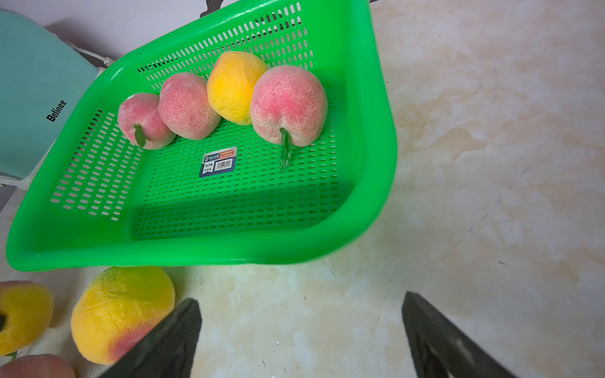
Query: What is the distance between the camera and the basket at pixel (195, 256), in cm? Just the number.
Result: 14.8
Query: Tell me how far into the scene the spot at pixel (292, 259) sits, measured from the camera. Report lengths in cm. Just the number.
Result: 12.5
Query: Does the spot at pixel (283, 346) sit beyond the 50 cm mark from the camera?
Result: No
